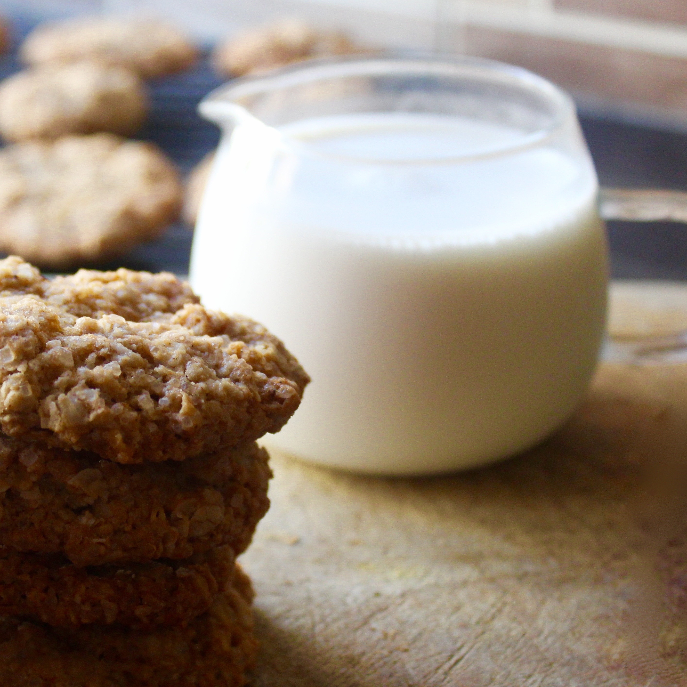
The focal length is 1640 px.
The pitcher rim @ (380, 69): how long in cm?
Answer:
8.2
Give the depth of the blurred background cookie @ (68, 197) relative to the camera. (in cm)
Answer:
55.1
Which would the camera see as farther away: the top cookie @ (100, 363) or the pitcher rim @ (380, 69)?
Answer:
pitcher rim
Find the distance between the glass pitcher @ (429, 255) and the camera. (in cm)
Answer:
33.1
